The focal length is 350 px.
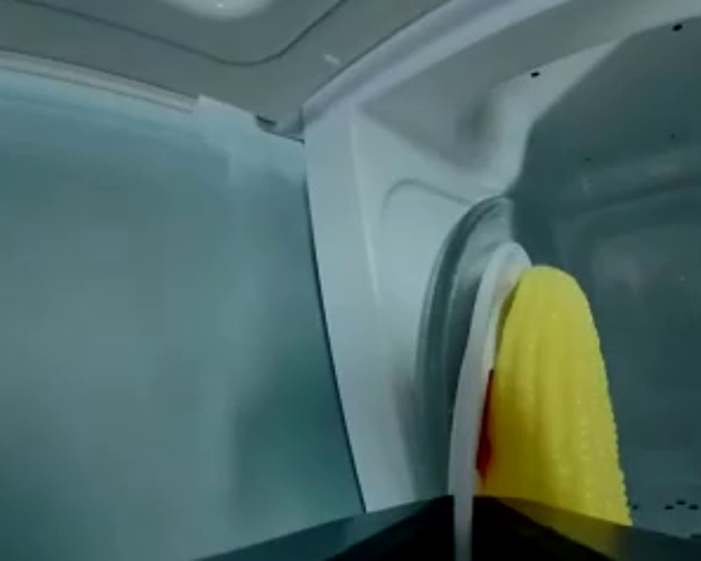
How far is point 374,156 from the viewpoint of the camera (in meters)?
0.13

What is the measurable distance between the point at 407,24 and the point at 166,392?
0.431ft

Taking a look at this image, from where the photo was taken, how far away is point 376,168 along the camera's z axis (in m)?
0.13

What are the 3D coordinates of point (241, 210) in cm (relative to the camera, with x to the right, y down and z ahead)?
(-4.1, -2.6, 14.1)

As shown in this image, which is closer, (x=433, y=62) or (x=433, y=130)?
(x=433, y=62)

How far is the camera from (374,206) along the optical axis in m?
0.13

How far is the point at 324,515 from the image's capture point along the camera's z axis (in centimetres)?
12.8

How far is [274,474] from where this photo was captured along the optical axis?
12.2 centimetres

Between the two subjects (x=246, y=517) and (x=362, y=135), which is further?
(x=362, y=135)

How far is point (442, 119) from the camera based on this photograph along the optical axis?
5.66 inches

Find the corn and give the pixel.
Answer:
(555,394)

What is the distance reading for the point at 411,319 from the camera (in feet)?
0.41

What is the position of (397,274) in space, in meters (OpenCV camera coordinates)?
(0.016, -0.002, 0.128)

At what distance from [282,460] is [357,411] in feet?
0.12

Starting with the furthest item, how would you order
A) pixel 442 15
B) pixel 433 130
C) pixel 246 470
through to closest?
pixel 433 130 > pixel 246 470 > pixel 442 15

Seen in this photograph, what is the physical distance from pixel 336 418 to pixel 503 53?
154 mm

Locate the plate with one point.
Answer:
[470,439]

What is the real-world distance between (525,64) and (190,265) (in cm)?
13.3

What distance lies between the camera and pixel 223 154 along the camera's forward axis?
13.9 cm
